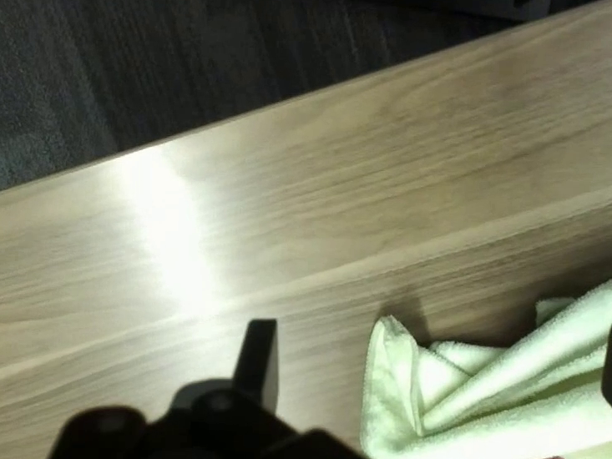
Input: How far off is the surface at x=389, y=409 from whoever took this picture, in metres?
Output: Its depth is about 0.381 metres.
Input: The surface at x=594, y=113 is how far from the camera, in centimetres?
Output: 36.7 centimetres.
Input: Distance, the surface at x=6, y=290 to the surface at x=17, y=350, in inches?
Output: 1.6 inches
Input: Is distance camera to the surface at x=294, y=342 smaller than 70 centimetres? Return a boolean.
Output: True
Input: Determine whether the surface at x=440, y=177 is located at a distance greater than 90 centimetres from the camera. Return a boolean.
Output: False
